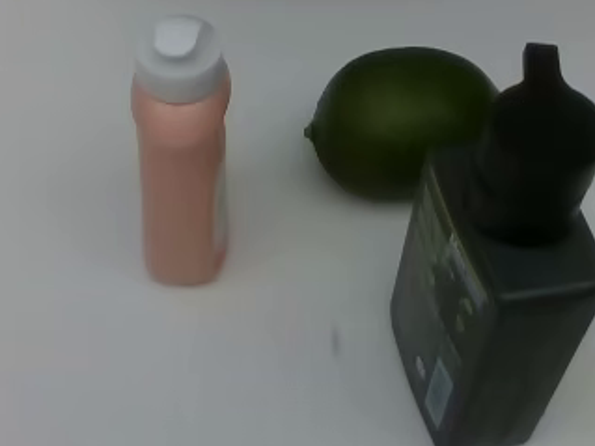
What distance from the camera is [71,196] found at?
45.9cm

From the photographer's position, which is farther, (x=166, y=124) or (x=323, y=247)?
(x=323, y=247)

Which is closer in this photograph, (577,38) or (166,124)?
(166,124)

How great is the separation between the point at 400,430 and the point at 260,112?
0.521 ft

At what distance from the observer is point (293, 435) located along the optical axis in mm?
401

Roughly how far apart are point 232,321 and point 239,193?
0.206 feet

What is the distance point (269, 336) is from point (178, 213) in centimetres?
6.3

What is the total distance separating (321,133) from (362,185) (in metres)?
0.026

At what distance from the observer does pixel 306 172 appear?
0.475 meters

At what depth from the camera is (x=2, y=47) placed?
507 millimetres

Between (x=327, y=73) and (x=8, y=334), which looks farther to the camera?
(x=327, y=73)

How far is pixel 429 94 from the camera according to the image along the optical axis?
0.434 metres

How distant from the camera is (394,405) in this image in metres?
0.411

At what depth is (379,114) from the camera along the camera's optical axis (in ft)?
1.430

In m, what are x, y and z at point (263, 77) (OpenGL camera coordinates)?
(-0.015, 0.065, -0.506)

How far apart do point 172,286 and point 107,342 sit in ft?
0.113

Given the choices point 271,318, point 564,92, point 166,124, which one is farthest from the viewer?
point 271,318

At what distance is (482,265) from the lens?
0.318 meters

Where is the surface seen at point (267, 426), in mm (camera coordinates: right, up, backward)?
(-11, -72, -402)

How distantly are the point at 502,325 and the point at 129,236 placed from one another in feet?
0.591

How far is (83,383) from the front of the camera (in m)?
0.407

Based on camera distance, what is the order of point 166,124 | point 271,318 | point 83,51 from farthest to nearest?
point 83,51
point 271,318
point 166,124

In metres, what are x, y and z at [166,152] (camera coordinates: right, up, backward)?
(-0.043, 0.023, -0.369)
